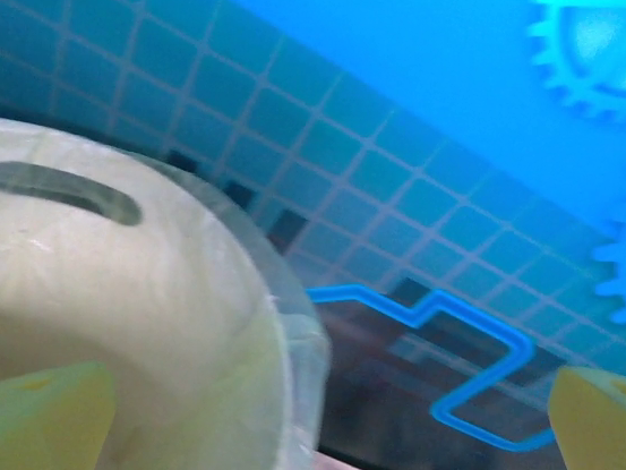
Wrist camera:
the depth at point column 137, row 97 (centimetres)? 27.7 centimetres
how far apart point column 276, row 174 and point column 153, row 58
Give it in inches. 4.0 inches
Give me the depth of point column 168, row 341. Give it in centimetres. 31.2 centimetres
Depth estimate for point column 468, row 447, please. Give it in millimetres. 489 millimetres
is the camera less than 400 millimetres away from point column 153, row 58 Yep
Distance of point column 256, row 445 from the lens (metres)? 0.216 metres
